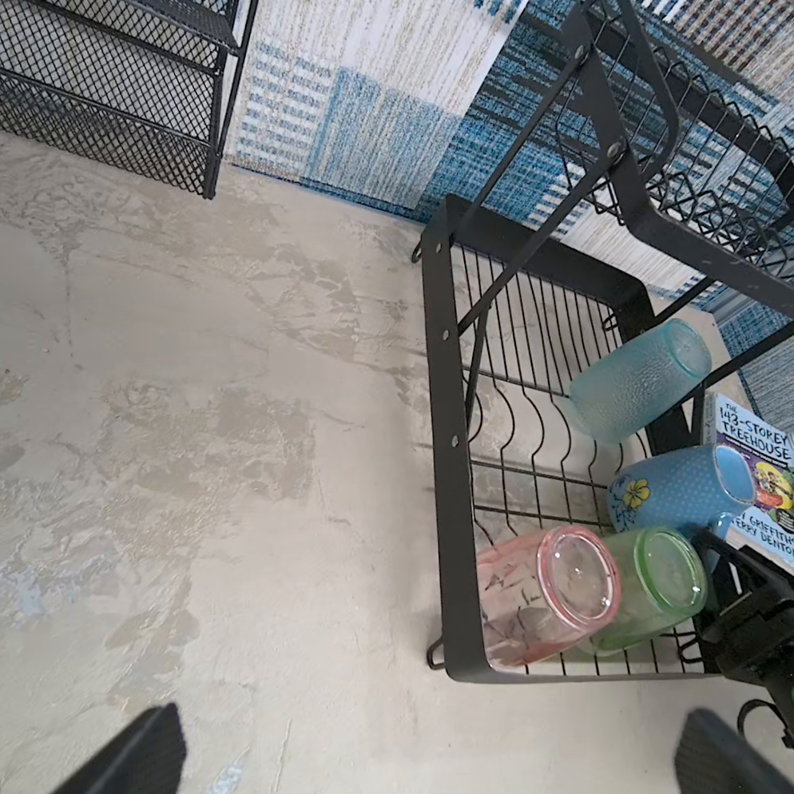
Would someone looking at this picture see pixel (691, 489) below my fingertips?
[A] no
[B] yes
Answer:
A
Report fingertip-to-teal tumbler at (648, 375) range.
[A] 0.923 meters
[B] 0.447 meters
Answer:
B
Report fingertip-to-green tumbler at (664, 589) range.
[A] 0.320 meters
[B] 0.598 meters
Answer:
A
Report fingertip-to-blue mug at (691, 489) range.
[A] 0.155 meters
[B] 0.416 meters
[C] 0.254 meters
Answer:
B
